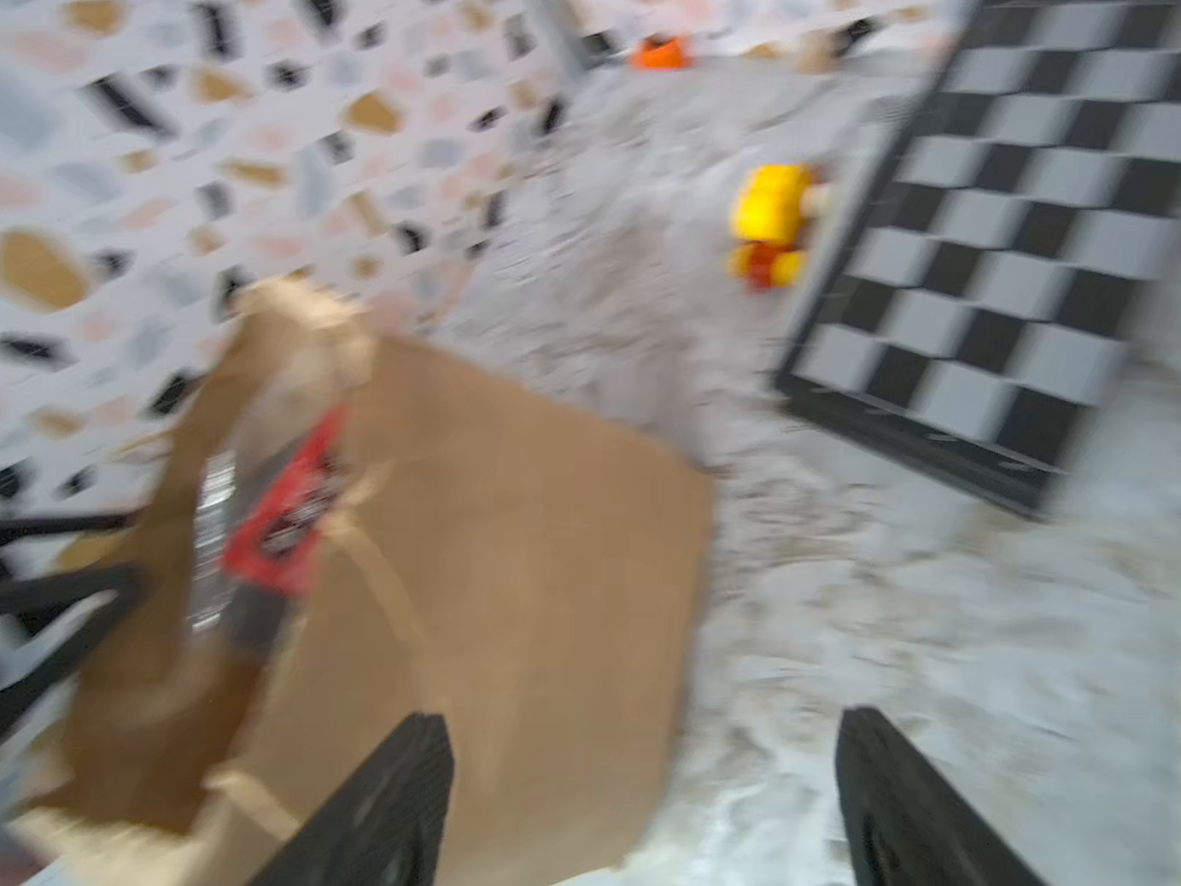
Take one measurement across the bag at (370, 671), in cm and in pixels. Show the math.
True size ≈ 32.5 cm
Endpoints: (111, 556), (657, 799)
Size in pixels = √((657 − 111)² + (799 − 556)²) = 598 px
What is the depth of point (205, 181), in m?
0.547
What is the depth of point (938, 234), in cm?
39.6
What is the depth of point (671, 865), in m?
0.365
